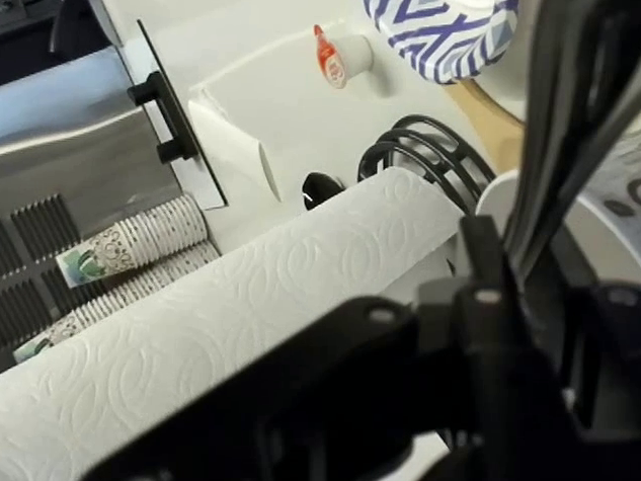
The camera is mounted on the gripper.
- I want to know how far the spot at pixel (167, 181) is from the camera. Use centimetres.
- I'd say 137.3 cm.
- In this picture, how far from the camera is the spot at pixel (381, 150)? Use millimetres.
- That's 506 mm.
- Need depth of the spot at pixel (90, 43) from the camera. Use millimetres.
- Depth: 1289 mm.
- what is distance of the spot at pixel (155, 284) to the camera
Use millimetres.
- Roughly 1331 mm from the viewpoint.
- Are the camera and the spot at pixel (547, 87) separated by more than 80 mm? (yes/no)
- Yes
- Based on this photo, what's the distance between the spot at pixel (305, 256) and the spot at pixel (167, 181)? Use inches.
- About 38.7 in, straight-line.
